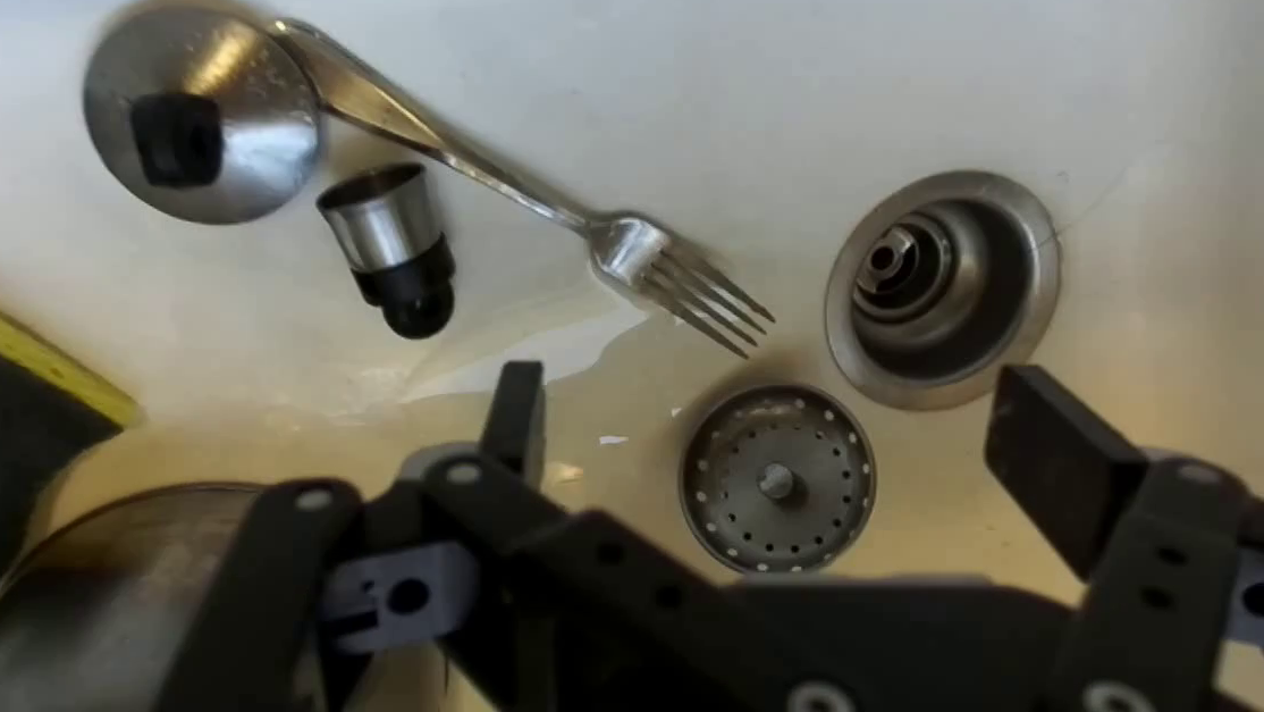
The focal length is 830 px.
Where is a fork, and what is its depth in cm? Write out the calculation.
Position in the image: (649, 261)
Edges: (300, 63), (765, 328)
Size in pixels = √((765 - 300)² + (328 - 63)²) = 535 px
True size ≈ 20.7 cm
Depth = focal length · true size / size in pixels = 830 · 20.7 / 535 = 32.1 cm
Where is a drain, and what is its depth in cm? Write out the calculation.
Position in the image: (780, 458)
Edges: (681, 478), (874, 478)
Size in pixels = 874 - 681 = 193 px
True size ≈ 7.9 cm
Depth = focal length · true size / size in pixels = 830 · 7.9 / 193 = 34.0 cm
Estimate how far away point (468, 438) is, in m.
0.349
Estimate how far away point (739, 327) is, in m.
0.352
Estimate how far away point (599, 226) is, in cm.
32.3
